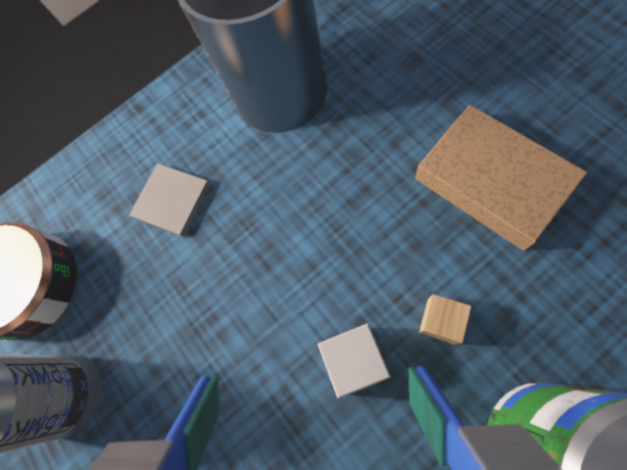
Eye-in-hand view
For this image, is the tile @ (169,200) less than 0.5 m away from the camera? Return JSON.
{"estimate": true}

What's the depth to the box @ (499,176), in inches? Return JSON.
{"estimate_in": 10.7}

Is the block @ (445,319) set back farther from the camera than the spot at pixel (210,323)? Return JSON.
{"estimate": false}

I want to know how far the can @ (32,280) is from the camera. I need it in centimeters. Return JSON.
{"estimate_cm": 28.3}

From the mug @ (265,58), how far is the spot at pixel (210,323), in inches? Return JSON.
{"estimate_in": 7.3}

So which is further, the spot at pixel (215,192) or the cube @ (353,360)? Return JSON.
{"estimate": "spot at pixel (215,192)"}

